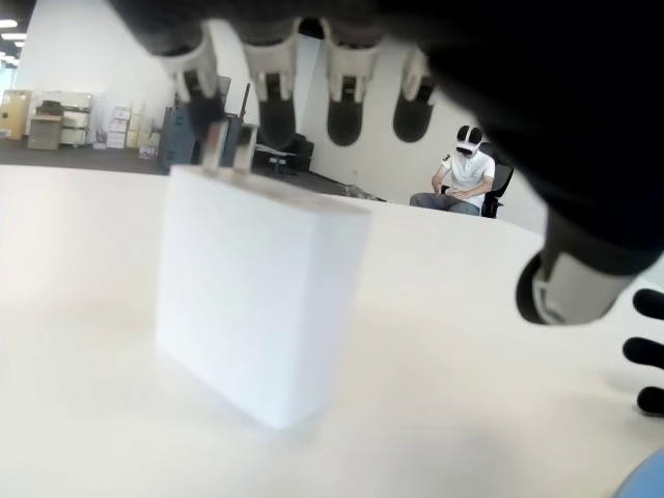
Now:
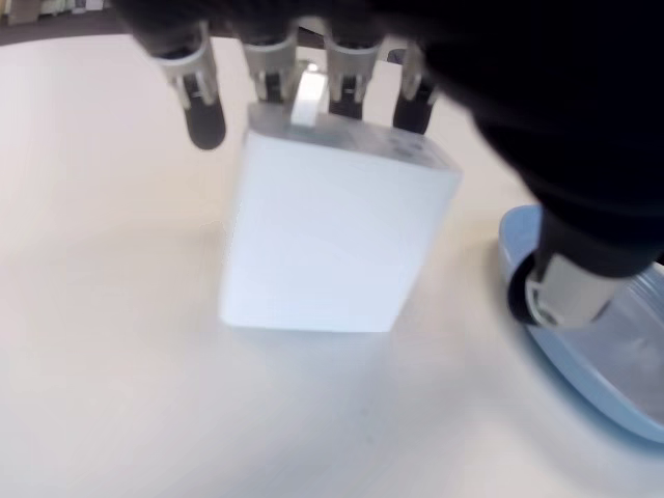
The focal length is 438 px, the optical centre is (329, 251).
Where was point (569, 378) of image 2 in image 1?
out of view
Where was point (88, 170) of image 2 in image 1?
out of view
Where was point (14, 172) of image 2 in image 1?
out of view
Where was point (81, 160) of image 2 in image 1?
out of view
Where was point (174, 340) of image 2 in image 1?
out of view
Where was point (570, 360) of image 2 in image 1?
out of view
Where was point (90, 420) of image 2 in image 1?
out of view
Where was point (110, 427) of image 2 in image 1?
out of view
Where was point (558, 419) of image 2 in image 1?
out of view
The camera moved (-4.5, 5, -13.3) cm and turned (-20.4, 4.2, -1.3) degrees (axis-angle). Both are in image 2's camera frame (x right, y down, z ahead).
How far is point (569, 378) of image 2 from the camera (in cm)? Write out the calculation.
Same point in image 1: out of view, so can't triangulate
Estimated depth ≈ 13.2 cm
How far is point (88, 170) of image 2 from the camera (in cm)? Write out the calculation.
Same point in image 1: out of view, so can't triangulate
Estimated depth ≈ 17.9 cm
